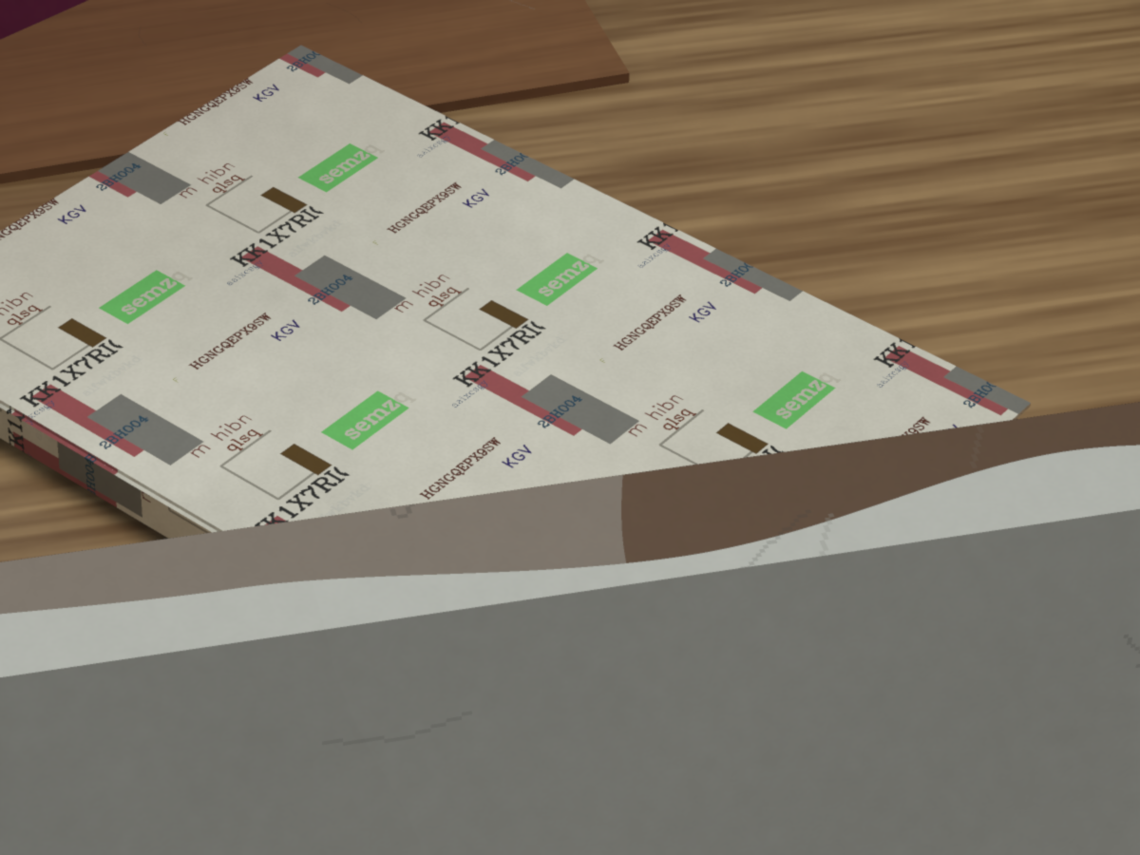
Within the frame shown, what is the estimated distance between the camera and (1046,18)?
883mm

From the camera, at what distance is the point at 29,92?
0.835 meters

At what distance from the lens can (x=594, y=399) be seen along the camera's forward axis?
0.734 metres

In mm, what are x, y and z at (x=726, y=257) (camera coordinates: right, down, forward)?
(36, -39, 775)

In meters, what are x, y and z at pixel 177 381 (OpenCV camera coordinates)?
(-0.086, -0.010, 0.734)

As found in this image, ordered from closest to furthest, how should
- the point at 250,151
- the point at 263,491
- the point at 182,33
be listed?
1. the point at 263,491
2. the point at 250,151
3. the point at 182,33

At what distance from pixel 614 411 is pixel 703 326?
0.122 ft

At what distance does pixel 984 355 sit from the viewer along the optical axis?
2.532 feet

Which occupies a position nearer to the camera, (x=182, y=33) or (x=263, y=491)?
(x=263, y=491)

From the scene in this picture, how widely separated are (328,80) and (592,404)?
0.138m

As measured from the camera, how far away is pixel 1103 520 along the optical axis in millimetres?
423

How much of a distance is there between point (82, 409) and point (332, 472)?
0.191 ft

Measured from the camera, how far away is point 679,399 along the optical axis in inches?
28.94

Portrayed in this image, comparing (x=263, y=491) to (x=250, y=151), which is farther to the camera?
(x=250, y=151)

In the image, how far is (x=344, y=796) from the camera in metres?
0.420

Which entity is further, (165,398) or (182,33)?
(182,33)

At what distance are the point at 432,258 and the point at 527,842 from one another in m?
0.351

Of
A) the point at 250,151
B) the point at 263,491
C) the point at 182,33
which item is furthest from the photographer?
the point at 182,33

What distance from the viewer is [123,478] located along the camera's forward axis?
0.710 m

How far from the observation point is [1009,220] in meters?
0.813

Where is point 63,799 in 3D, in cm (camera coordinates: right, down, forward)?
(-6.1, 4.5, 40.8)

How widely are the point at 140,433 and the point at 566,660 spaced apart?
12.60 inches

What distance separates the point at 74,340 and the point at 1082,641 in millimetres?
358
